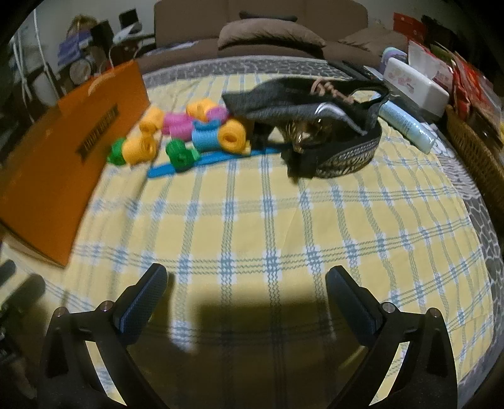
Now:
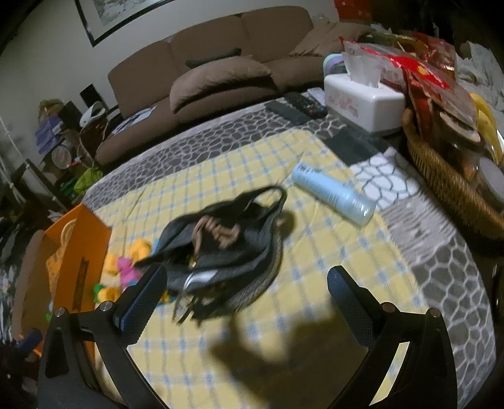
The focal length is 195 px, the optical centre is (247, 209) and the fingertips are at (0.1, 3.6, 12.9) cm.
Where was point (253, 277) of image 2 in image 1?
[363, 141]
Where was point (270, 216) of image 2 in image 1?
[375, 104]
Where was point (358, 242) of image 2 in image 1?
[426, 161]
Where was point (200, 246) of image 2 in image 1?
[323, 94]
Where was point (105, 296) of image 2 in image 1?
[134, 147]
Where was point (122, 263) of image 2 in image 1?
[171, 118]
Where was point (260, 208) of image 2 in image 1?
[357, 102]
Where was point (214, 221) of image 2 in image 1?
[331, 85]
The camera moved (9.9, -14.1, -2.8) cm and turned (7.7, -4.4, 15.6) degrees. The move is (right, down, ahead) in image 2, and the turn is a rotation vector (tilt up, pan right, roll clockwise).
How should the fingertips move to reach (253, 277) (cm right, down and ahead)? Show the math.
In image 1: (363, 141)
Lens distortion: too large to triangulate
Depth ≈ 17.4 cm
Right of the camera ≈ 0.6 cm
Down from the camera ≈ 6.4 cm
Offset = (right, down, depth) - fingertips = (0.6, 6.4, 17.4) - (0.1, 3.6, 12.9) = (0.5, 2.8, 4.5) cm
Between the fingers? no
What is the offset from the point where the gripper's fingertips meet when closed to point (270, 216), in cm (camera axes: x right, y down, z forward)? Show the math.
In image 1: (375, 104)
Lens distortion: too large to triangulate
Depth ≈ 19.7 cm
Right of the camera = (x - centre x) * depth / focal length = (270 - 247) * 19.7 / 195 = 2.3 cm
Down from the camera = (y - centre y) * depth / focal length = (216 - 209) * 19.7 / 195 = 0.7 cm
Offset = (right, down, depth) - fingertips = (2.3, 0.7, 19.7) - (0.1, 3.6, 12.9) = (2.2, -2.9, 6.8) cm
Between the fingers? no
